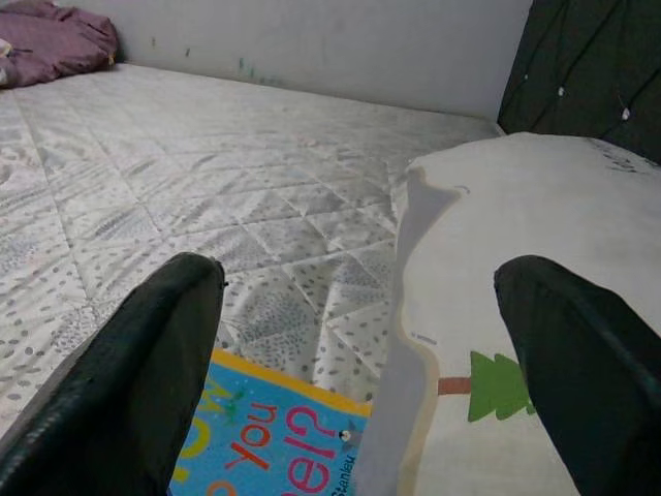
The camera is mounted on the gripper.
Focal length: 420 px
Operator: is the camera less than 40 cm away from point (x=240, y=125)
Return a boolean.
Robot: false
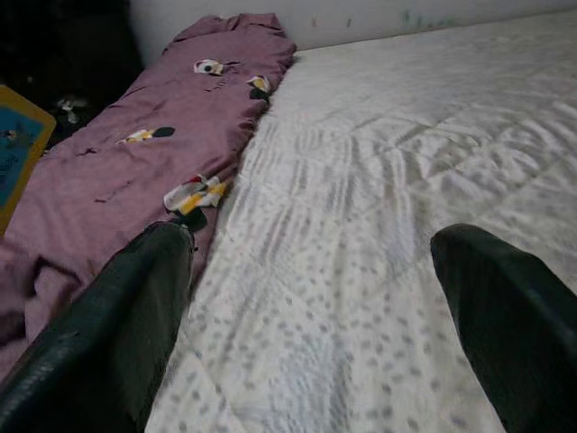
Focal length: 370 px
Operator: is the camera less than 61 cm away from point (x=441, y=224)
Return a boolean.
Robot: true
